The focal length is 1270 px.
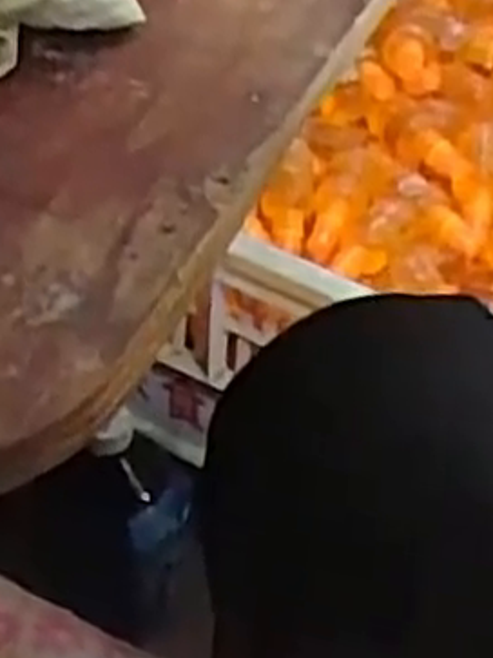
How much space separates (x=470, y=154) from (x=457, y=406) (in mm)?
430

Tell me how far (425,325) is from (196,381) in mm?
407

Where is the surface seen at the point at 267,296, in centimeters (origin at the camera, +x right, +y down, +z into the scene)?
(1.1, -1.8, 72.5)

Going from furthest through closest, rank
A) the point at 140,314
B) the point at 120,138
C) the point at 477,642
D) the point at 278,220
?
the point at 278,220, the point at 477,642, the point at 120,138, the point at 140,314

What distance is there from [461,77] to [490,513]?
1.737ft

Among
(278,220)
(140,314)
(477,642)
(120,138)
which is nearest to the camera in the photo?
(140,314)

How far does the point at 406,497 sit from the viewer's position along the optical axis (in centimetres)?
40.6

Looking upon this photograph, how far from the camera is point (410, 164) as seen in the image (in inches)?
32.04

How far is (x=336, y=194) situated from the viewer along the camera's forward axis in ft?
2.518

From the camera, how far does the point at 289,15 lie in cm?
38.3

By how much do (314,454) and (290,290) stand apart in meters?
0.305

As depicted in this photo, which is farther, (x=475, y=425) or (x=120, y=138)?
(x=475, y=425)

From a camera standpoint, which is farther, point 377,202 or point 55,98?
point 377,202

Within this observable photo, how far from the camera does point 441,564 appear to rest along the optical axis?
0.398 metres

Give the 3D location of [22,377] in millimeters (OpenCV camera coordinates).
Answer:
(-52, 11, 292)

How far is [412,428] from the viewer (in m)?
0.413

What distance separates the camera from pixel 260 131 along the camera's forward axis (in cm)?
35.0

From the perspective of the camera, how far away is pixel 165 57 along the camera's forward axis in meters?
0.372

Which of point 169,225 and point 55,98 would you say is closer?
point 169,225

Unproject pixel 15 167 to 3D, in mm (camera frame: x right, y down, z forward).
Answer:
(-62, -43, 342)

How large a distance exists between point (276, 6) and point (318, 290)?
323 mm

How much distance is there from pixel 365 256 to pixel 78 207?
0.429 meters

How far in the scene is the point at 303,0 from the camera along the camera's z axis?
0.388 m
